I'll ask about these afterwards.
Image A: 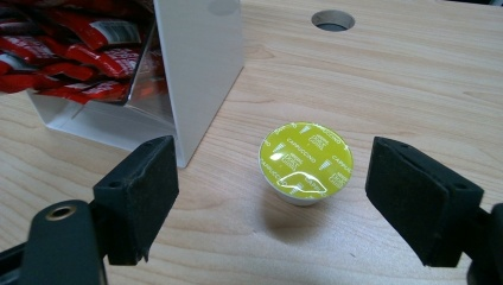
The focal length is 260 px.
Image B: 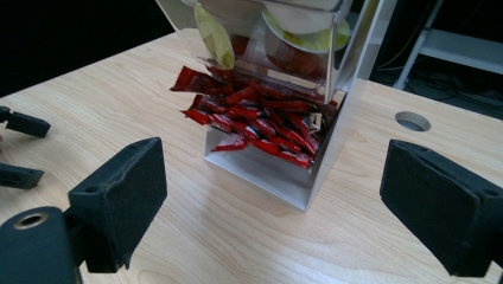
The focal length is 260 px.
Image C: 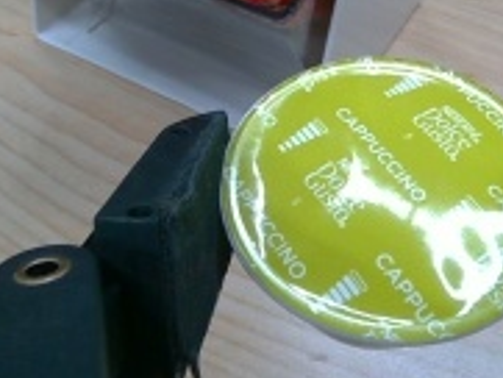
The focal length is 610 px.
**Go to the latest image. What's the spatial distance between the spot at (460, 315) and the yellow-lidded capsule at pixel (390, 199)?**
About 1.8 cm

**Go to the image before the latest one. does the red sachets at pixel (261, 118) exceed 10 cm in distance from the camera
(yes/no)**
Yes

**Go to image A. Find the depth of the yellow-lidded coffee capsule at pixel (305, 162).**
About 14.5 cm

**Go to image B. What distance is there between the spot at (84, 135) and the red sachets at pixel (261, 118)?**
About 26.7 cm

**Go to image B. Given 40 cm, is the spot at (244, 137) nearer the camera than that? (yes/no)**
Yes

